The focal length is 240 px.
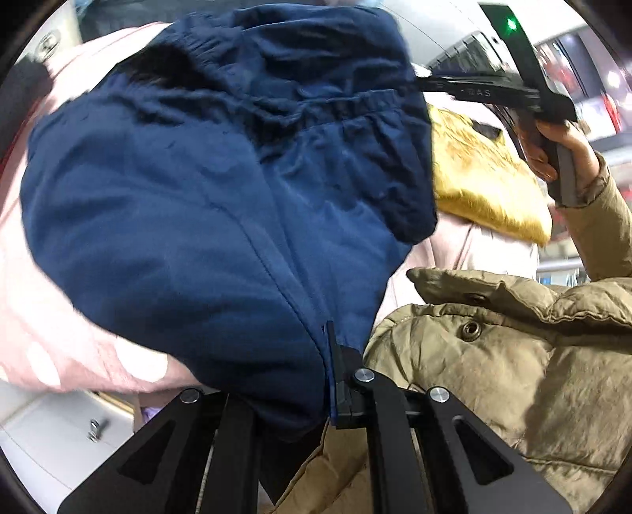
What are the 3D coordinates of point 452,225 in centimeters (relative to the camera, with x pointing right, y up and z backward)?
(28.4, 8.4, -42.8)

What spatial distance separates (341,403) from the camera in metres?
0.067

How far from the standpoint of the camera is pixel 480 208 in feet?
1.382

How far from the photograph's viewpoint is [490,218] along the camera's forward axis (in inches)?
17.11

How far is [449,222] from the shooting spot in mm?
429

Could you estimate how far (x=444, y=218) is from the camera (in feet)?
1.408

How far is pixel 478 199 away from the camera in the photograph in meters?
0.413

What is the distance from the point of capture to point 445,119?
1.493 ft

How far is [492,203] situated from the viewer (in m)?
0.420

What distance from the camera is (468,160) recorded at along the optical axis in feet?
1.452
